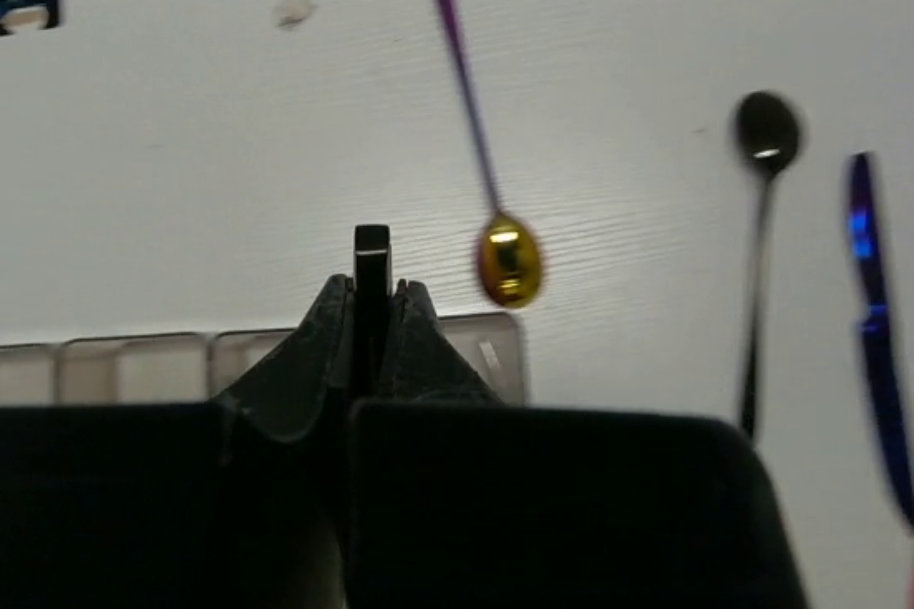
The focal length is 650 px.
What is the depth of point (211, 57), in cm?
41.8
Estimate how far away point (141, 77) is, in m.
0.419
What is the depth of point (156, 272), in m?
0.396
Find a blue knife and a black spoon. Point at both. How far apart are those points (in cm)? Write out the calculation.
Blue knife: pixel (876, 327), depth ≈ 36.9 cm
Black spoon: pixel (767, 123), depth ≈ 38.5 cm
Offset in the image plane ≈ 13.1 cm
Depth offset = 38.5 - 36.9 = 1.6 cm
Total distance = √(offset in the image plane² + depth offset²) = √(13.1² + 1.6²) = 13.2 cm
